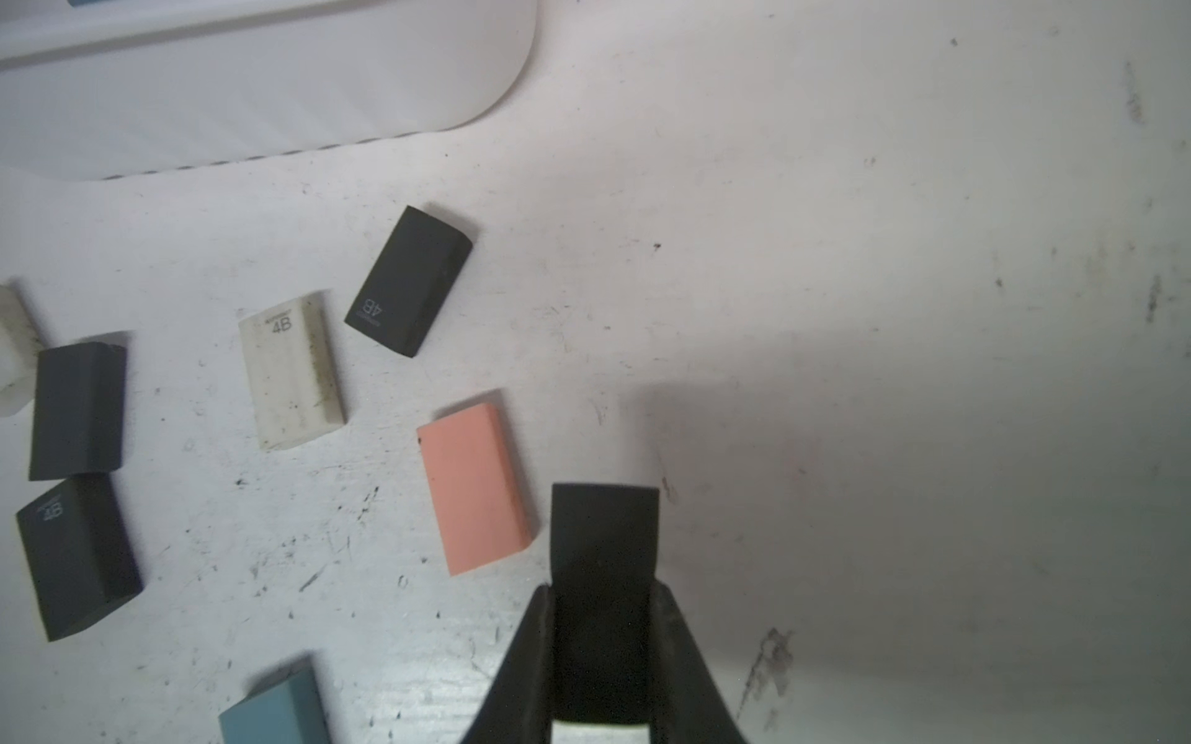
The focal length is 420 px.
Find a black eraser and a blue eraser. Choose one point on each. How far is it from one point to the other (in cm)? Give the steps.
Black eraser: pixel (423, 254), depth ~ 14.5 cm
Blue eraser: pixel (279, 717), depth ~ 12.6 cm
Offset across the image ~ 14.0 cm
Depth offset = 14.5 - 12.6 = 1.9 cm
Distance = sqrt(offset across the image**2 + depth offset**2) = sqrt(14.0**2 + 1.9**2) = 14.1 cm
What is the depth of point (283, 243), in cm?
16.2
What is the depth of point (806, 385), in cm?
13.3
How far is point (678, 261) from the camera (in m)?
0.144
